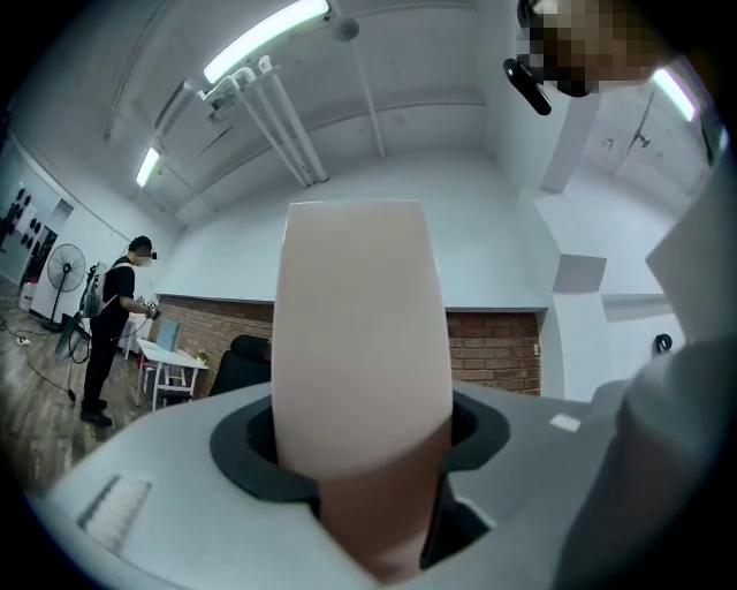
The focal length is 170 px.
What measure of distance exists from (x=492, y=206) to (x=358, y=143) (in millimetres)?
1548

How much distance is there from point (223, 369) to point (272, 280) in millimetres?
784

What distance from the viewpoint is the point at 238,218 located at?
1.97 m

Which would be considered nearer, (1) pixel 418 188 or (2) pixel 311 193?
(1) pixel 418 188

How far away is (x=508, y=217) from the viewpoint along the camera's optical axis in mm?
976

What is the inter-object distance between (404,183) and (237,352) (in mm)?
1930

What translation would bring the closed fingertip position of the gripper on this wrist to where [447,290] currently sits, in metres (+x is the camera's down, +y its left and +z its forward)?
(-0.062, -0.432, 0.781)

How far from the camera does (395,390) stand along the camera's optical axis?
7.9 centimetres

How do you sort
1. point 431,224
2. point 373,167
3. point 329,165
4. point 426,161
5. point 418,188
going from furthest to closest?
point 329,165, point 373,167, point 426,161, point 418,188, point 431,224

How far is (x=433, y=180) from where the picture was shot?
1295 millimetres

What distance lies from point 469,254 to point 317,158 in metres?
1.70

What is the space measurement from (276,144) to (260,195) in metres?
1.00

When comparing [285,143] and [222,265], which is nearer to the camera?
[285,143]

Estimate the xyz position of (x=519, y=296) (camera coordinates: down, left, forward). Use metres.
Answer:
(0.023, -0.837, 0.765)

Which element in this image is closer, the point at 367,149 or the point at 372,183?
the point at 372,183

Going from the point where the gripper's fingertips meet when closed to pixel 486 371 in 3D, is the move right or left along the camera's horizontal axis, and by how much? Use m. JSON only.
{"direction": "right", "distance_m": 0.646}

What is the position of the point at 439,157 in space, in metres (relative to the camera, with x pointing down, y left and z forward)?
(-1.380, -0.744, 1.428)

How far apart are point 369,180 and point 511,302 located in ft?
5.06

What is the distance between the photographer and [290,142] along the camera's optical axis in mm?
1312

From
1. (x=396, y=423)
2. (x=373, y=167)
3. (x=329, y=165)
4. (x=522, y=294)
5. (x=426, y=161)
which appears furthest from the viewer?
(x=329, y=165)

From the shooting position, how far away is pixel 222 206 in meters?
2.45

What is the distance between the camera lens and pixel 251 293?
129.0cm

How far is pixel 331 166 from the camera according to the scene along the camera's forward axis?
1832 mm

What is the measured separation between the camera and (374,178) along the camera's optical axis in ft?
4.90

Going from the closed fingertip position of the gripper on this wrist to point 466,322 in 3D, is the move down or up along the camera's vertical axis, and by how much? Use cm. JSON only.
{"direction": "down", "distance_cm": 12.0}

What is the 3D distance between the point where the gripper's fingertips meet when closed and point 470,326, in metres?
1.01

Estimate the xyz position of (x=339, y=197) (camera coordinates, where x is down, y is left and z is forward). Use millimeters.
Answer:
(-885, 252, 1489)
